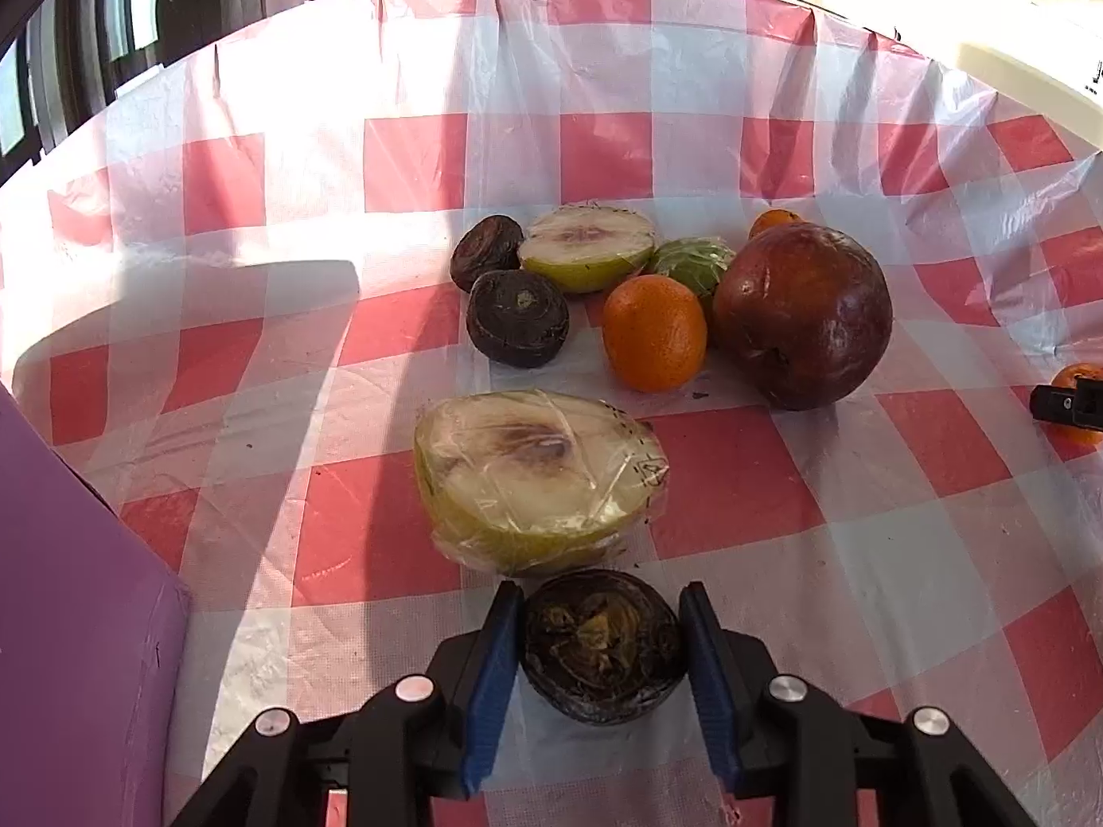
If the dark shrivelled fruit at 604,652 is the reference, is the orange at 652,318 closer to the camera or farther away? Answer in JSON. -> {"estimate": "farther"}
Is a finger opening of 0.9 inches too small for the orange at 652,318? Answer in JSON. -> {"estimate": true}
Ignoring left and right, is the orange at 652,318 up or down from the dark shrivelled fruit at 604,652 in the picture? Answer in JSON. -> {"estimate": "up"}
